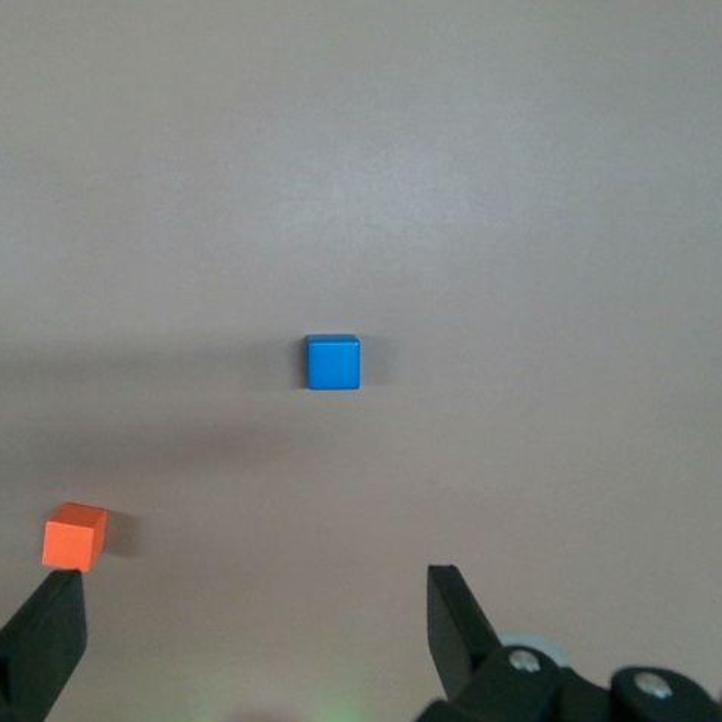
Prompt: Looking at the blue block, how wide is it (metres)? Reply in plain English.
Response: Probably around 0.050 m.

Prompt: Please compute the straight-line distance between the blue block at pixel x=332, y=353 and the orange-red cube at pixel x=77, y=526. Use metres. Reply in plain English.
Response: Roughly 0.316 m in a straight line.

Prompt: How far away from the viewer does the orange-red cube sit (metres)? Reply in plain English.
Response: Its depth is about 0.597 m.

Prompt: Camera-to-blue block range (metres)? Reply in plain English.
Response: About 0.565 m.

